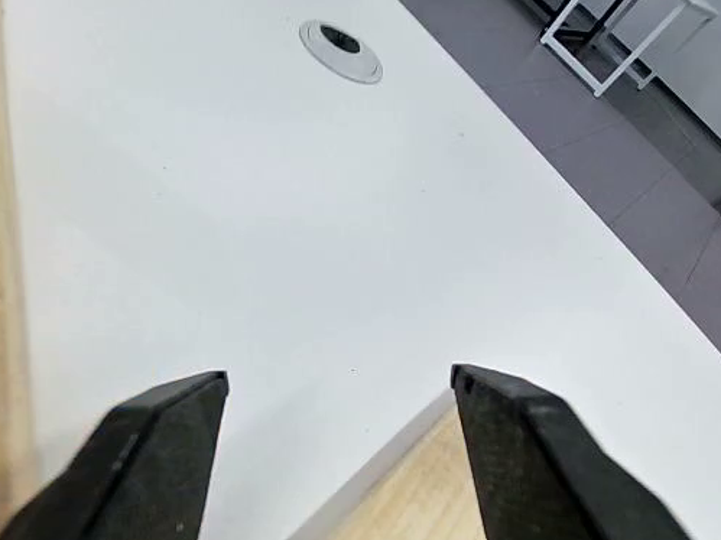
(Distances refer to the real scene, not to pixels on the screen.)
[request] I'm wondering how far the spot at x=399, y=366 is from the spot at x=570, y=442.
[reply] 141 millimeters
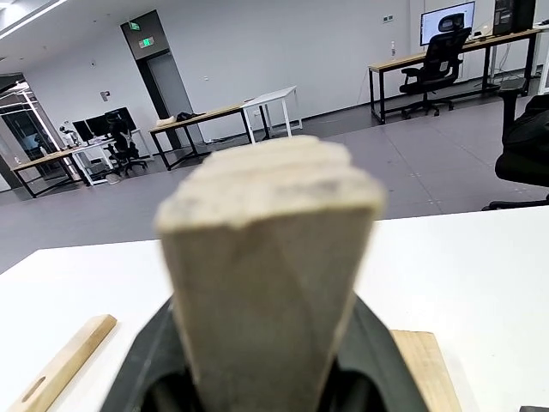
[request] I'm wondering how far the spot at x=32, y=337 is from the spot at x=230, y=276.
[reply] 527 millimeters
